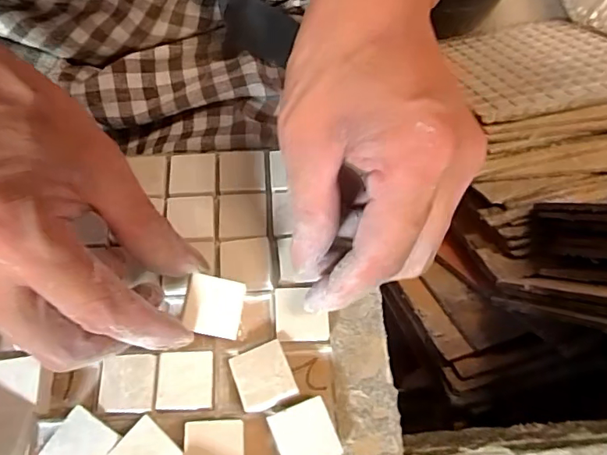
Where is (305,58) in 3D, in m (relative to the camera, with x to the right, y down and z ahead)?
(0.001, -0.063, 0.187)

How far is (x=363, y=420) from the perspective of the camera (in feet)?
0.74

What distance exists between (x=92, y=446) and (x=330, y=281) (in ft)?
0.41

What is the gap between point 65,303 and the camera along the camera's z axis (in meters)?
0.17

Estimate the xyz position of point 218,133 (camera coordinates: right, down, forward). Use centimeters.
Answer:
(-5.1, -5.6, 29.7)

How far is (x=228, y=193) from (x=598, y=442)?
21.3 cm

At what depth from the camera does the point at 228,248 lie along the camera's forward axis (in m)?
0.26

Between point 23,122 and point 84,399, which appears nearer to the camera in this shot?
point 23,122

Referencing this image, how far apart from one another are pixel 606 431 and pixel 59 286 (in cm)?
25.9

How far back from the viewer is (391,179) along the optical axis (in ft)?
0.57

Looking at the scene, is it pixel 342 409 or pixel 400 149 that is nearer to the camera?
pixel 400 149

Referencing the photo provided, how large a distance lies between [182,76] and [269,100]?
0.190 feet

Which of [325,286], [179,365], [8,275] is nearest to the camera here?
[8,275]

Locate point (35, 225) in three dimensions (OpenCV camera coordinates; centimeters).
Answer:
(-8.8, -0.1, 15.9)

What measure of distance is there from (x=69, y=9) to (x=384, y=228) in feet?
0.78

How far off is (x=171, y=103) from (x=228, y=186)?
0.216 ft

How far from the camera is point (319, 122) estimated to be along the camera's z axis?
184 millimetres

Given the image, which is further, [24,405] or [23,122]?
[24,405]

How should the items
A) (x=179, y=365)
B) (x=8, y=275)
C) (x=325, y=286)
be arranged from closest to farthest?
(x=8, y=275)
(x=325, y=286)
(x=179, y=365)

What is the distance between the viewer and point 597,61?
33.27 inches

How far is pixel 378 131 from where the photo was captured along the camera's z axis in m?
0.17

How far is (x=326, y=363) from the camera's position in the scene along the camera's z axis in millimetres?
241

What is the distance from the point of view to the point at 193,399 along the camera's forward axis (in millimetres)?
222
